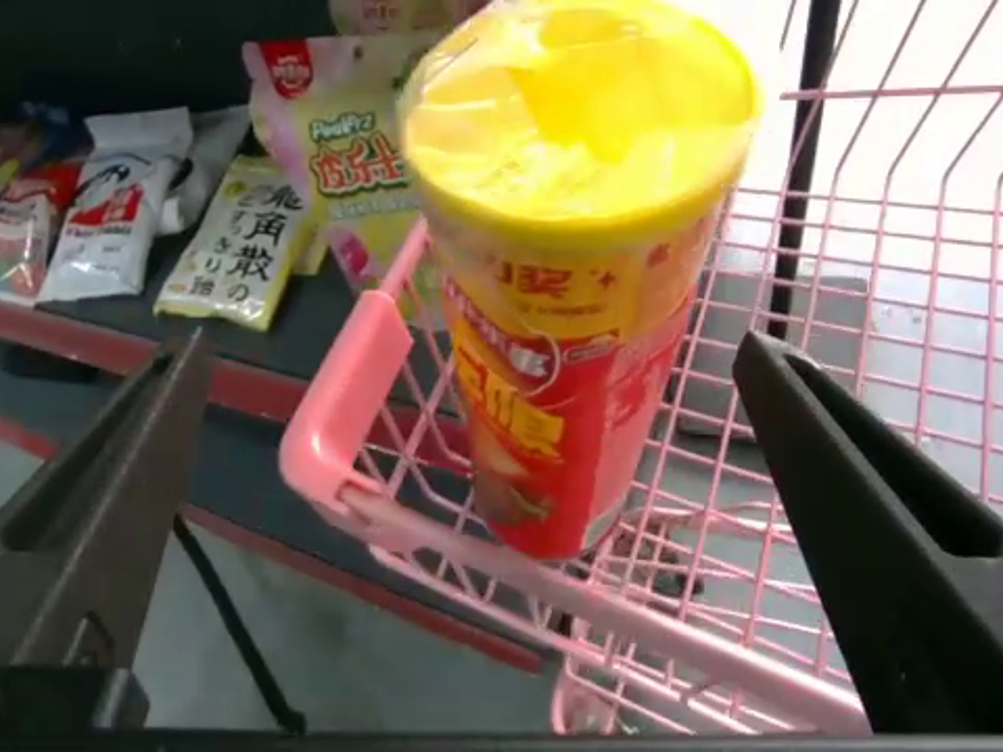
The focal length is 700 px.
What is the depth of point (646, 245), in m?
0.127
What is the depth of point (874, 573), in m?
0.085
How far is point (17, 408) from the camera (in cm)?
123.9
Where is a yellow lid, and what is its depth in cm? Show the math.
Pixel: (579, 103)
Edges: (404, 125), (753, 125)
Span in the image = 753 - 404 = 349 px
Actual span ~ 6.4 cm
Depth = focal length * actual span / span in the image = 700 * 6.4 / 349 = 12.8 cm
